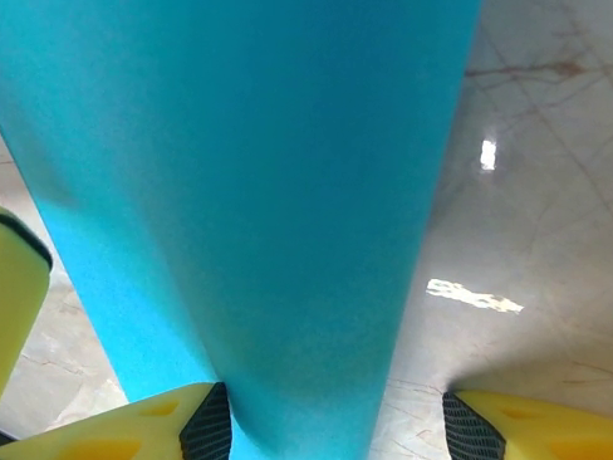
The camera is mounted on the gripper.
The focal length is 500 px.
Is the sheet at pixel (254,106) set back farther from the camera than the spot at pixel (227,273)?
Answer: No.
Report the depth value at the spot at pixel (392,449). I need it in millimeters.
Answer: 112 mm or so.
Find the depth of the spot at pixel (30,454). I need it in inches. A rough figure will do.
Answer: Roughly 3 in from the viewpoint.
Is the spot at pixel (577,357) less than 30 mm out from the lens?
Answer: No.
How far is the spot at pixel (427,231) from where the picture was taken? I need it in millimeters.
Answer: About 66 mm from the camera.
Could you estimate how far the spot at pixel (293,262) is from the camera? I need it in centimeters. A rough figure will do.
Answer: 8 cm or so.
